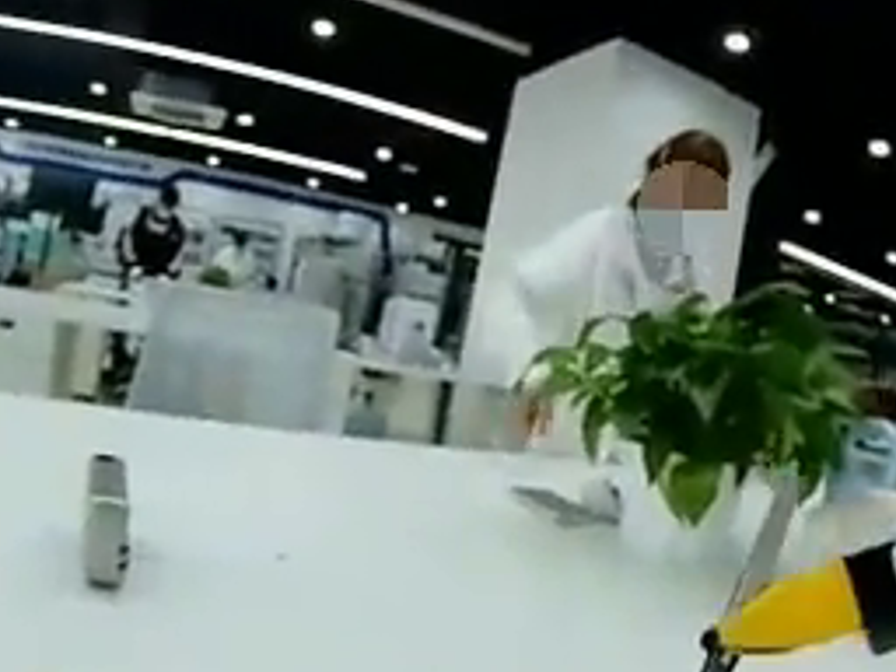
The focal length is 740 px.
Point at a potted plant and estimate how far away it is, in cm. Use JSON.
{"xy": [722, 390], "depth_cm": 72.1}
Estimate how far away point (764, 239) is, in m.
4.316
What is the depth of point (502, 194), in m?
3.824
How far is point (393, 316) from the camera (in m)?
3.648
